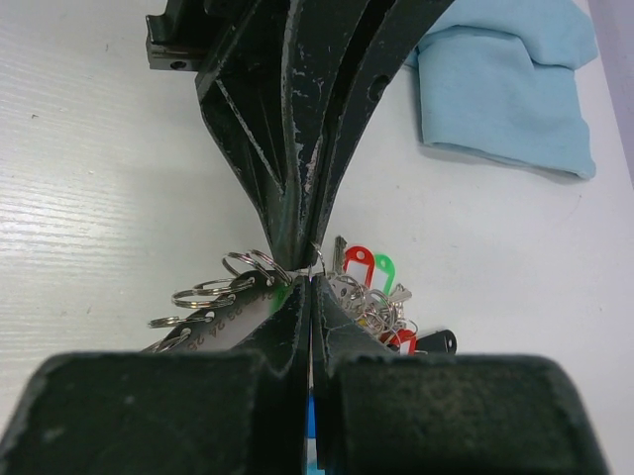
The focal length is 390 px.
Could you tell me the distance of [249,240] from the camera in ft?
0.75

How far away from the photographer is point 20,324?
16.7 centimetres

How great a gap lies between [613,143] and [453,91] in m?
0.36

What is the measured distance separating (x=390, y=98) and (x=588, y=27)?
0.28 meters

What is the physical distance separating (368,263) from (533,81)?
267 millimetres

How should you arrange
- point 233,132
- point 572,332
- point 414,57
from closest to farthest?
point 233,132
point 414,57
point 572,332

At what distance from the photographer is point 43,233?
0.589ft

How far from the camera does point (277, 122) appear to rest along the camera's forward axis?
139 mm

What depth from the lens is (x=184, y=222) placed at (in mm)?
213

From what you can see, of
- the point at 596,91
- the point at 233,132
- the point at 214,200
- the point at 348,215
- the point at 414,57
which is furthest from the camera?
the point at 596,91

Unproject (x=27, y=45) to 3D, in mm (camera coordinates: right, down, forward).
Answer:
(-147, -99, 195)

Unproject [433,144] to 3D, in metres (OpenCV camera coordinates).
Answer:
(0.097, -0.078, 0.322)

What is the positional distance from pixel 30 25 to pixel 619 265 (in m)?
0.58

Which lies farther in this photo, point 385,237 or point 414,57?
point 414,57

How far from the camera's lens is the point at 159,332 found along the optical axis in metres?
0.19

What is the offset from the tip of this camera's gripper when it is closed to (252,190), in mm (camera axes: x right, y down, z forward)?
(-25, -37, 11)

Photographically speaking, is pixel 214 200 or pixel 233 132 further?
pixel 214 200

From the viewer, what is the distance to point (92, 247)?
18.8 cm

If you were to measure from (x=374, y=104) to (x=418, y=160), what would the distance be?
200mm

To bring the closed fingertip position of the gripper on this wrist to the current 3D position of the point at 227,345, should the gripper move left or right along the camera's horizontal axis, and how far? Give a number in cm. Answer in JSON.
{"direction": "left", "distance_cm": 3.0}

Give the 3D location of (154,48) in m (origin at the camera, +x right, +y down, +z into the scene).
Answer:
(-0.059, -0.068, 0.138)

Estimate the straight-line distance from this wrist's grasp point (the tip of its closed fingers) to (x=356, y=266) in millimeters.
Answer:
113

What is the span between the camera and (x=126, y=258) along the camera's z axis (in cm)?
19.4

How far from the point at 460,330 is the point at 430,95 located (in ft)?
0.62

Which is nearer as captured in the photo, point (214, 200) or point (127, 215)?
point (127, 215)

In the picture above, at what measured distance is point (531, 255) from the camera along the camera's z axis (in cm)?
36.7

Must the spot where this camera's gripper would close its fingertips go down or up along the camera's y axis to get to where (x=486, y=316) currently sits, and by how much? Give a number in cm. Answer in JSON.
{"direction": "down", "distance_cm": 4.7}
